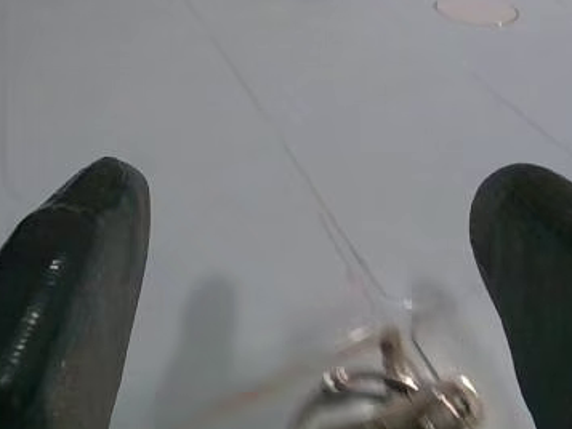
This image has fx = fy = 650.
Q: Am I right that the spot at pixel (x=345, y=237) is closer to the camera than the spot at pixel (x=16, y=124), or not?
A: Yes.
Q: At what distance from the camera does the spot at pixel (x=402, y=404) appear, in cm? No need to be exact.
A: 17 cm.
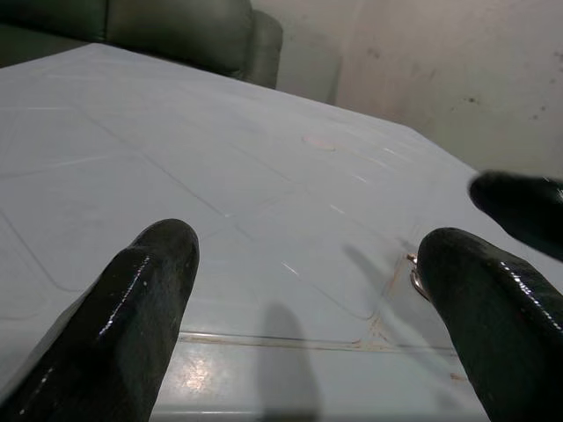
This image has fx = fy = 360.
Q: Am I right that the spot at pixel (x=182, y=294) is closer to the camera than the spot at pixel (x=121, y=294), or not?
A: No.
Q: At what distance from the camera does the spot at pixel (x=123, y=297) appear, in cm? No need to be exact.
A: 6 cm.
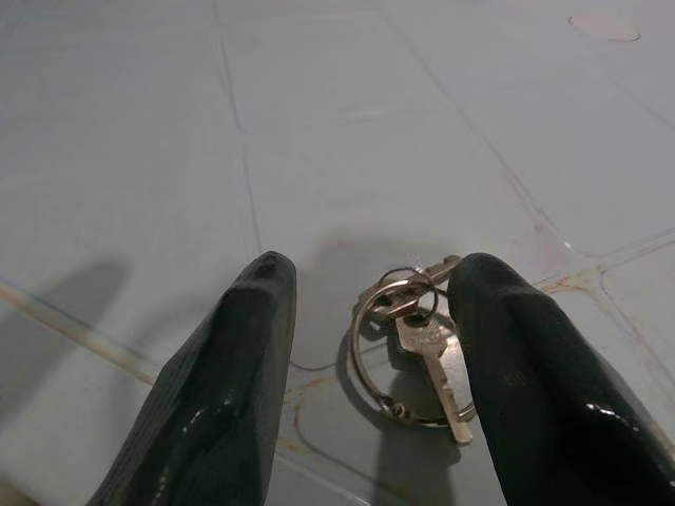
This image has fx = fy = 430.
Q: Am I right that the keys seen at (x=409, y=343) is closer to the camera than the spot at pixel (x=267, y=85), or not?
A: Yes.
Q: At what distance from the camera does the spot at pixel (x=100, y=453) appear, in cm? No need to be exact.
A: 10 cm.
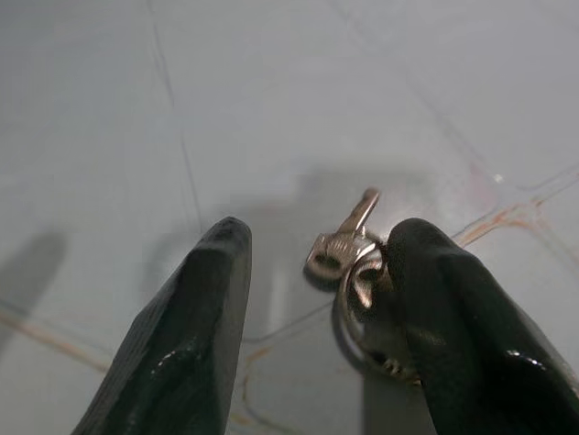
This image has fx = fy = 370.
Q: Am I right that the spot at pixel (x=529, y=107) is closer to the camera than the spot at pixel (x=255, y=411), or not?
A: No.
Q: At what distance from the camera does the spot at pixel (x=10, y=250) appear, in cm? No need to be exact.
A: 12 cm.
